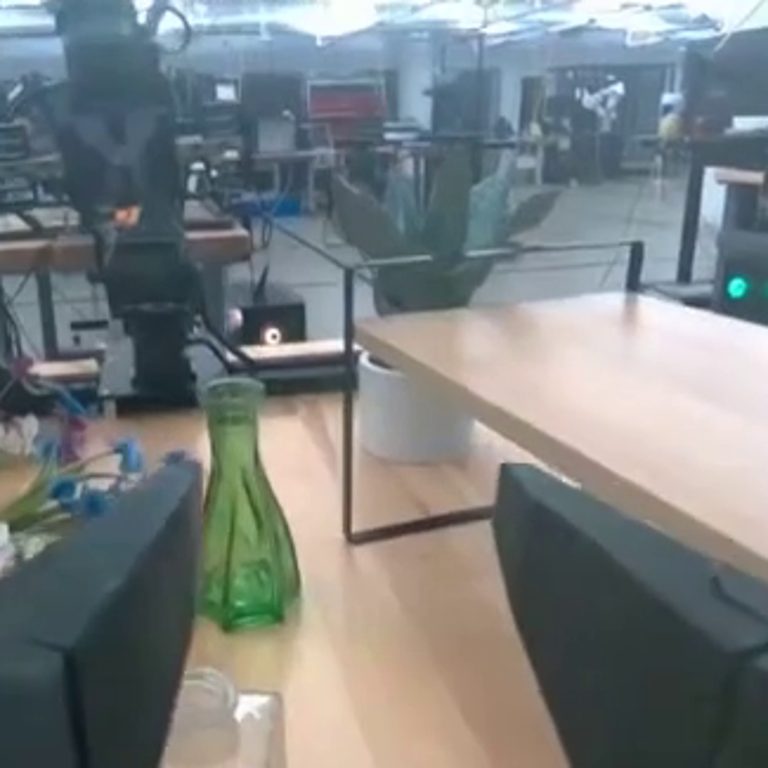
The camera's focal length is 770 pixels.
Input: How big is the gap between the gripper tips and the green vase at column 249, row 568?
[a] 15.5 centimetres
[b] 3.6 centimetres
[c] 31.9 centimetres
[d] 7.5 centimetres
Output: [c]
